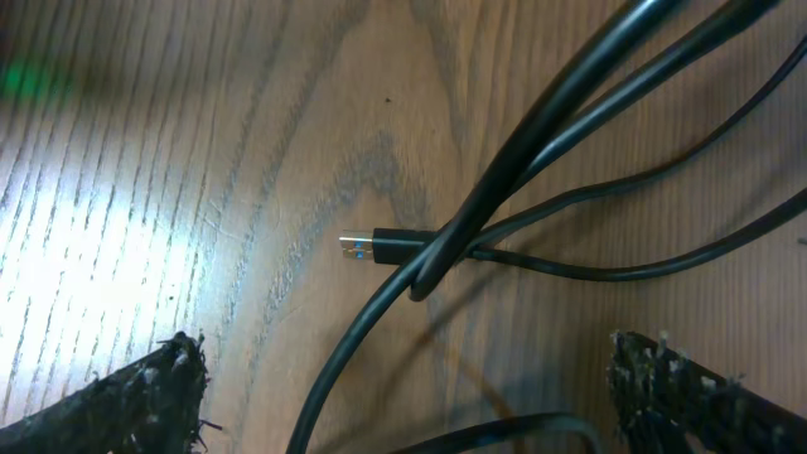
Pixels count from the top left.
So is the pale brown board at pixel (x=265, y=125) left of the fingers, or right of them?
Left for the pale brown board at pixel (x=265, y=125).
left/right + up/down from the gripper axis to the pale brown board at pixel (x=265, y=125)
Move 53 millimetres left and 40 millimetres up.
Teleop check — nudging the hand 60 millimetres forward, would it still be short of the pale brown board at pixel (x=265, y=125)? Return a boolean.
true
